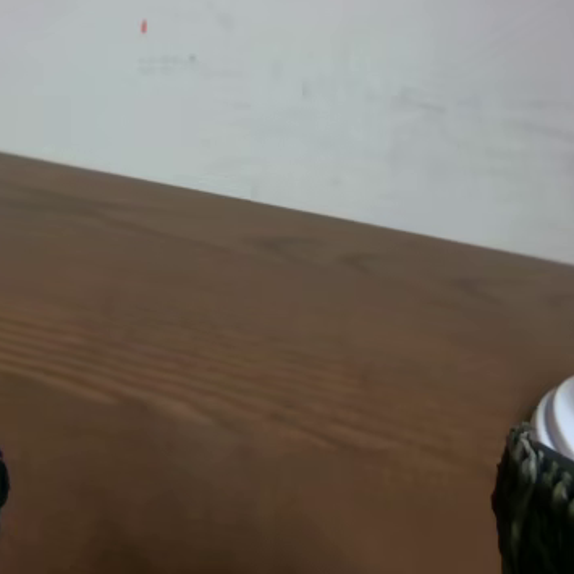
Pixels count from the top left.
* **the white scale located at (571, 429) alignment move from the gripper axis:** 0.188 m right; 0.143 m down
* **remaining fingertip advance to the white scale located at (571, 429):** 0.170 m
